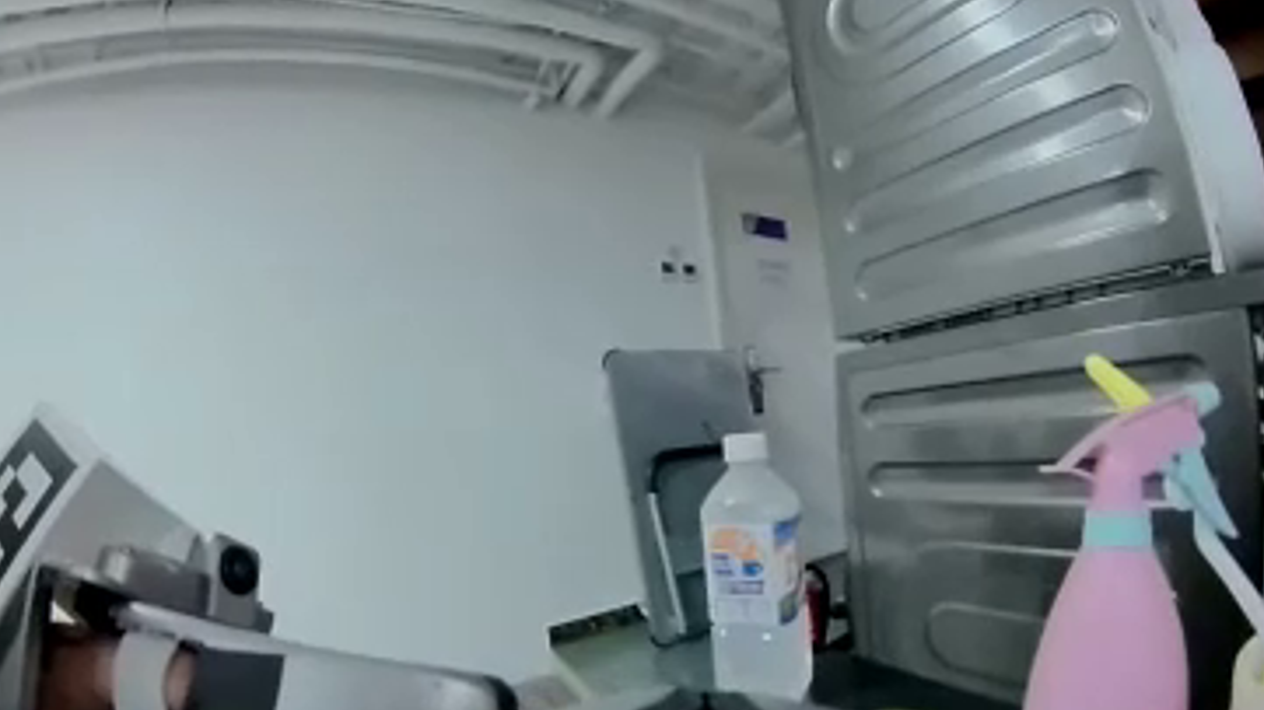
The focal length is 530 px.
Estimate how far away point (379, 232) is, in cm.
160.9
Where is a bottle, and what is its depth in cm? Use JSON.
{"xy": [751, 519], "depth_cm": 35.3}
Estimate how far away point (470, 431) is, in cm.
175.4
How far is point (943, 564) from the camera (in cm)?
62.9
